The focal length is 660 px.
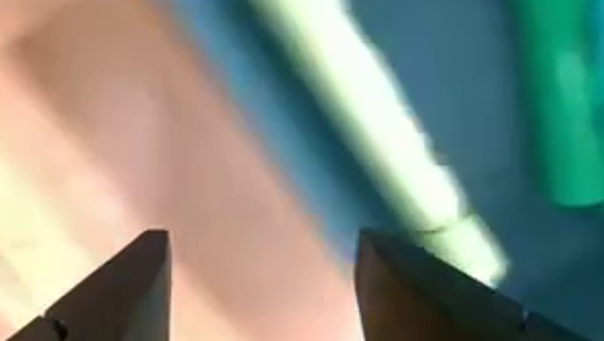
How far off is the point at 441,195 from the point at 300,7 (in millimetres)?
71

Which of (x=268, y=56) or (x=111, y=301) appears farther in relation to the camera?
(x=268, y=56)

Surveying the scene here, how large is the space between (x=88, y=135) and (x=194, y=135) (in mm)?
32

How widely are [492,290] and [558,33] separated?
0.425ft

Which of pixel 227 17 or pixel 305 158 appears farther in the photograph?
pixel 305 158

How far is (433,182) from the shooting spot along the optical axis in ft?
0.667

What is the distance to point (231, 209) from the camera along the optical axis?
209 mm

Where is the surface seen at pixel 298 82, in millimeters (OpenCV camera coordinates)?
(-1, -25, 192)

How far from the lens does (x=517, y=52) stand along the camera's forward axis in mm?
205

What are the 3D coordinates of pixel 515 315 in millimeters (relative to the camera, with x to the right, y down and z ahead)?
(23, 16, 79)

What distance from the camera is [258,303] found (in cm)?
22.3

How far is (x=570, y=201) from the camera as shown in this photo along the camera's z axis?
8.44 inches

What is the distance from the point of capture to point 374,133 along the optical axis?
19.2 cm

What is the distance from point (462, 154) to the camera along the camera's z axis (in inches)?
8.37

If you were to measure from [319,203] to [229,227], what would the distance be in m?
0.029

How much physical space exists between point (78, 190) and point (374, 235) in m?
0.121

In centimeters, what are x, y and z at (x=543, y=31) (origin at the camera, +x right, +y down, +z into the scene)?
(6.7, -3.9, 19.6)

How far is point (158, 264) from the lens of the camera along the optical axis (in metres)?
0.090

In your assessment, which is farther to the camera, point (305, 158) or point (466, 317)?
point (305, 158)

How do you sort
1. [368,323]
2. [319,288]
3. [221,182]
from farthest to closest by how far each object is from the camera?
[319,288] → [221,182] → [368,323]

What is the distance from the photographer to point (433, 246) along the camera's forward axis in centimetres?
20.6

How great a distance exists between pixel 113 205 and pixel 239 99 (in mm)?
51

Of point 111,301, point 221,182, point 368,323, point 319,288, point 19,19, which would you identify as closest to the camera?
point 111,301
